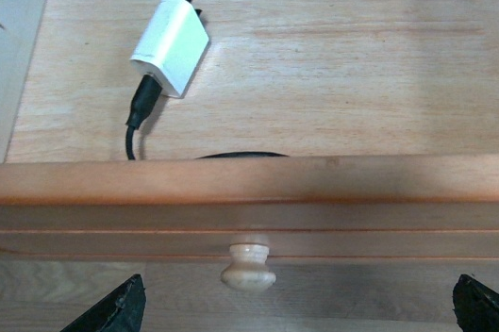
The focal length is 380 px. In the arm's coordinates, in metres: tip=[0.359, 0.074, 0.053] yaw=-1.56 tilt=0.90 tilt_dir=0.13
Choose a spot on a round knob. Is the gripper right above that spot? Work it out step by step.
Round knob: at (248, 266)
Going straight down, the gripper lands at: (311, 331)
Gap right in the image ≈ -0.021 m
Gap up in the image ≈ 0.016 m
Image right, in the arm's axes = (cos(yaw), sin(yaw)) = (cos(-1.56), sin(-1.56)) = (0.011, -1.000)
Image up, in the arm's axes = (-sin(yaw), cos(yaw)) = (1.000, 0.011)
Move = gap right × image right + gap up × image up = -0.021 × (0.011, -1.000) + 0.016 × (1.000, 0.011) = (0.016, 0.021) m
Target = tip + move = (0.359, 0.074) + (0.016, 0.021) = (0.375, 0.095) m
Distance to move = √(0.016² + 0.021²) = 0.026 m
Lined up (within 0.02 m)? 0.026 ≥ 0.02, so no
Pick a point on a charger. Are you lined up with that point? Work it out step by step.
Charger: at (171, 45)
Going straight down, the gripper lands at: (311, 331)
Gap right in the image ≈ -0.068 m
Gap up in the image ≈ 0.143 m
Image right, in the arm's axes = (cos(yaw), sin(yaw)) = (cos(-1.56), sin(-1.56)) = (0.011, -1.000)
Image up, in the arm's axes = (-sin(yaw), cos(yaw)) = (1.000, 0.011)
Move = gap right × image right + gap up × image up = -0.068 × (0.011, -1.000) + 0.143 × (1.000, 0.011) = (0.142, 0.070) m
Target = tip + move = (0.359, 0.074) + (0.142, 0.070) = (0.501, 0.144) m
Distance to move = √(0.142² + 0.070²) = 0.158 m
Lined up (within 0.02 m)? 0.158 ≥ 0.02, so no
